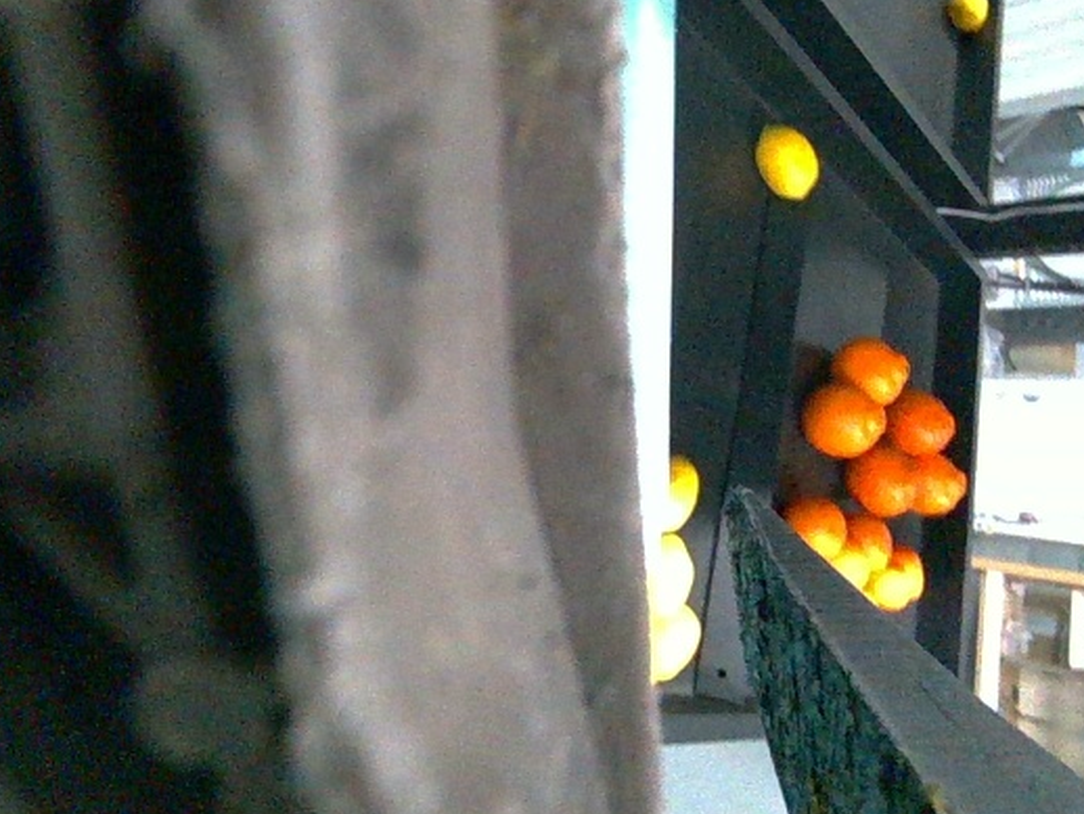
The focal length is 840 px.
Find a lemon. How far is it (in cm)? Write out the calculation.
Pixel: (787, 162)
Edges: (787, 128), (787, 199)
Apparent span = 199 − 128 = 71 px
Actual span ≈ 7.9 cm
Distance = focal length × actual span ÷ apparent span = 840 × 7.9 ÷ 71 = 93.5 cm
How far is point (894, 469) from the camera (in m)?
0.980
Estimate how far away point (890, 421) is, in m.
1.023
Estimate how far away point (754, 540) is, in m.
0.094
